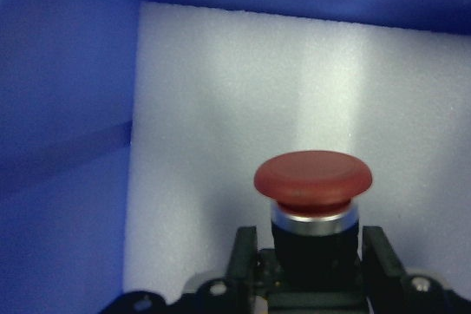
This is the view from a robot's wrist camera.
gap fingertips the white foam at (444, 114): 0.080 metres.
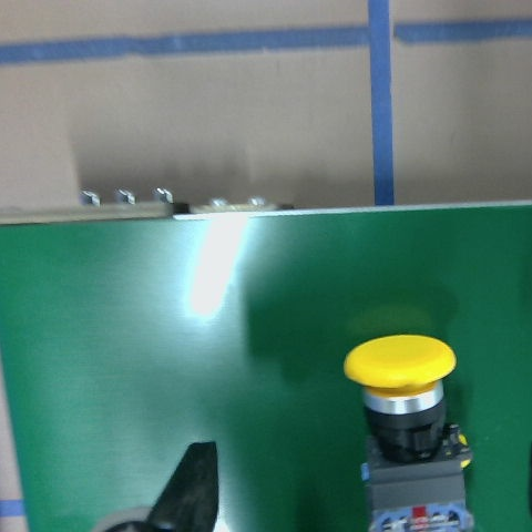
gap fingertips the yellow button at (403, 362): 0.033 metres.
